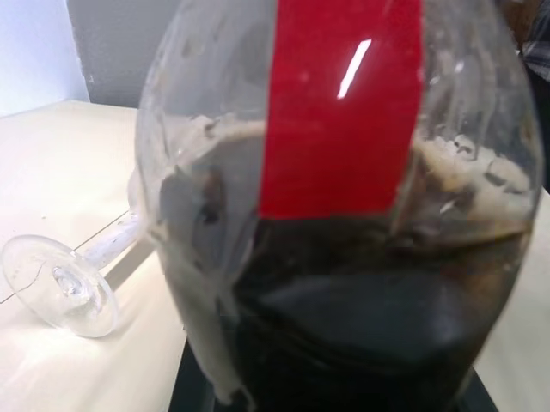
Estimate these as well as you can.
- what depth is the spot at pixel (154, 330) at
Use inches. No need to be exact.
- 8 inches
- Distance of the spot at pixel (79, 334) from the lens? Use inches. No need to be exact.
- 8 inches
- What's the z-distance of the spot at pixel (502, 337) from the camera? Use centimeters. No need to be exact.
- 19 centimeters
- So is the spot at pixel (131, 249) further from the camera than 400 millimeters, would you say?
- Nope
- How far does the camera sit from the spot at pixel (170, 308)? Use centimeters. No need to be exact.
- 20 centimeters
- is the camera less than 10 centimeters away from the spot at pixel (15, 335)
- Nope
